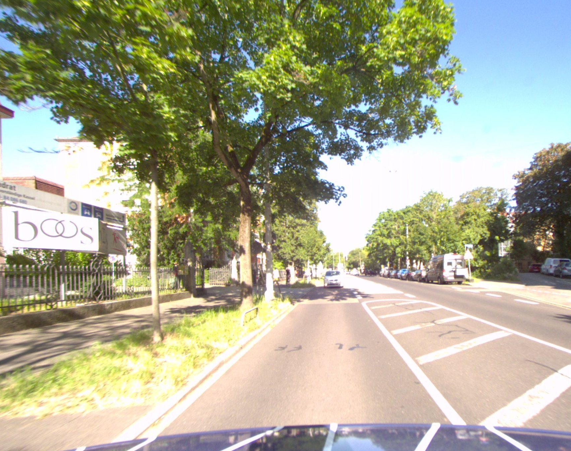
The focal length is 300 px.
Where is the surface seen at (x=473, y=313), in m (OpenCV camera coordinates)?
(6.33, 2.89, 8.97)

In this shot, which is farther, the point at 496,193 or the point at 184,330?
the point at 496,193

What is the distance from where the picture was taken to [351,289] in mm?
20636

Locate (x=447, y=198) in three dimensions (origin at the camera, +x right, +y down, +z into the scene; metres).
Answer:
(28.61, -4.88, 50.47)

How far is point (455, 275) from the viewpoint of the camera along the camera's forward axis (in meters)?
23.5

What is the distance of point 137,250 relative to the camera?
25.1m

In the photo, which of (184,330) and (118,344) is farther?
(184,330)

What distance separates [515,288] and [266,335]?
18.2 m

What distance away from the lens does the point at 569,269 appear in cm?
2223

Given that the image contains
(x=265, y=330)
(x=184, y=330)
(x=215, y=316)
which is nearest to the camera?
(x=184, y=330)

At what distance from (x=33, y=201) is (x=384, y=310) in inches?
437

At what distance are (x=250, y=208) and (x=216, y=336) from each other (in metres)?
6.56

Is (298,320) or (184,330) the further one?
(298,320)

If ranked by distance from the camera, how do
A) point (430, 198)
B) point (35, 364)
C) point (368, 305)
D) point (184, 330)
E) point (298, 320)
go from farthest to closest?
point (430, 198), point (368, 305), point (298, 320), point (184, 330), point (35, 364)

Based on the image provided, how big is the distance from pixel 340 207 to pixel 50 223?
29.4 feet

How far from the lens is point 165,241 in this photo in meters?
26.1

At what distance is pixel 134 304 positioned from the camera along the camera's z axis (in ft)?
36.2

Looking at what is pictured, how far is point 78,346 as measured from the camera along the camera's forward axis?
6.47 meters

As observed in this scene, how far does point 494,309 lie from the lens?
9.73 m

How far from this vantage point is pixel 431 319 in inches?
320

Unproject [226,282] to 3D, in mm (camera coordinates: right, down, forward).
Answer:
(-4897, 5045, 26976)

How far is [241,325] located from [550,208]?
45020 millimetres

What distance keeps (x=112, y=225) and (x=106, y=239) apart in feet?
2.12
